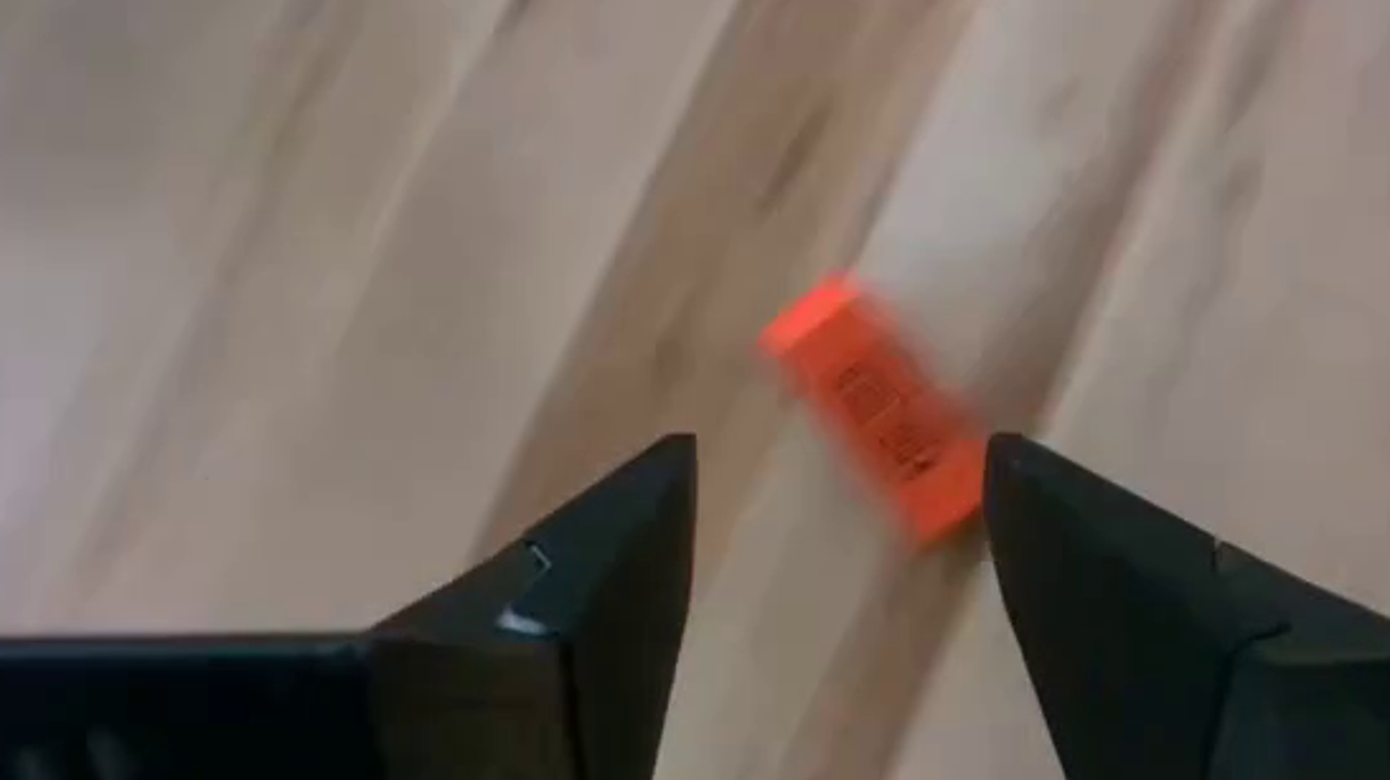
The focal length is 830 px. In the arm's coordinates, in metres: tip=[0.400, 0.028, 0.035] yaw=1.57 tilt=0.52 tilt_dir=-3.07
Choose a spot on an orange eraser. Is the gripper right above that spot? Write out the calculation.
Orange eraser: at (832, 339)
Where the gripper would land: (849, 478)
Error right in the image ≈ -0.003 m
Error up in the image ≈ 0.026 m
Image right, in the arm's axes = (cos(yaw), sin(yaw)) = (cos(1.57), sin(1.57)) = (0.001, 1.000)
Image up, in the arm's axes = (-sin(yaw), cos(yaw)) = (-1.000, 0.001)
Move = error right × image right + error up × image up = -0.003 × (0.001, 1.000) + 0.026 × (-1.000, 0.001) = (-0.026, -0.003) m
Target = tip + move = (0.400, 0.028) + (-0.026, -0.003) = (0.374, 0.025) m
Distance to move = √((-0.026)² + (-0.003)²) = 0.026 m
Lined up (within 0.02 m)? 0.026 ≥ 0.02, so no
